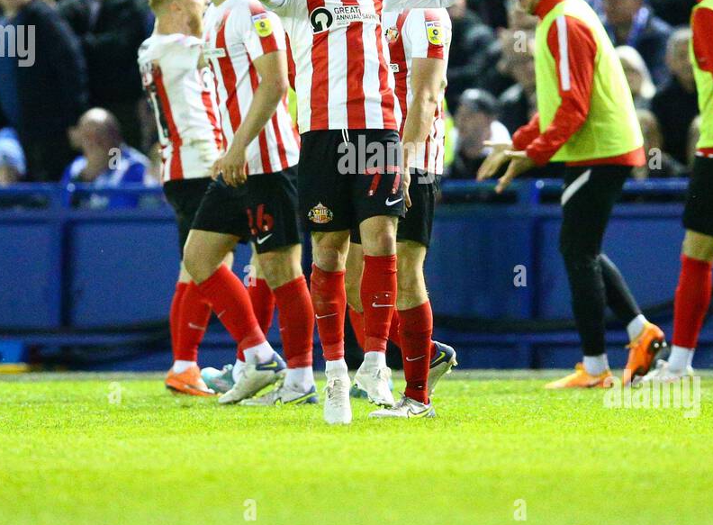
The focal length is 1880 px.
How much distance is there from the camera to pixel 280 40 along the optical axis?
8.70 m

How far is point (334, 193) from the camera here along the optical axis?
8028mm

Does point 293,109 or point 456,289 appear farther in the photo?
point 456,289

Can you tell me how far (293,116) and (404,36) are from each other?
1.58m

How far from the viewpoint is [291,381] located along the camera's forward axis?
9.74m

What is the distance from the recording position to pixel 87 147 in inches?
554

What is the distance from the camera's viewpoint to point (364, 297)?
8.17m

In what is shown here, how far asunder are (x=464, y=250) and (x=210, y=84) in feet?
10.1

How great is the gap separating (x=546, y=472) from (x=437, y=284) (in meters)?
6.54

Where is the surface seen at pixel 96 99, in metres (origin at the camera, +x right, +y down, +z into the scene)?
(-2.05, -1.29, 14.90)

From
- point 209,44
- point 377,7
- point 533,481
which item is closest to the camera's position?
point 533,481

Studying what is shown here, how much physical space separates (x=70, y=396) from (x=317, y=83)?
141 inches

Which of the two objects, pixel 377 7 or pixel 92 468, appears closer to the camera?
pixel 92 468

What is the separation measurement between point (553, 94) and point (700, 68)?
84cm

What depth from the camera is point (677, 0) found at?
557 inches

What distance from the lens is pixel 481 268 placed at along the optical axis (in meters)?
13.0

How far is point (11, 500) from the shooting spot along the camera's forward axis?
241 inches

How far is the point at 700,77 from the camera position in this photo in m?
10.5

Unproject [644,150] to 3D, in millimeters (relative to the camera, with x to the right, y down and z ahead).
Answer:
(1780, -690, 11621)

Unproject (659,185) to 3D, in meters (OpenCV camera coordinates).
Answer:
(2.04, -0.52, 12.68)

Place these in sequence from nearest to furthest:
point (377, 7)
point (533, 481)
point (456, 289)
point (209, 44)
point (533, 481) → point (377, 7) → point (209, 44) → point (456, 289)

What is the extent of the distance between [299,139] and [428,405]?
5.26 ft

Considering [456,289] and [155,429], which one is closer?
[155,429]
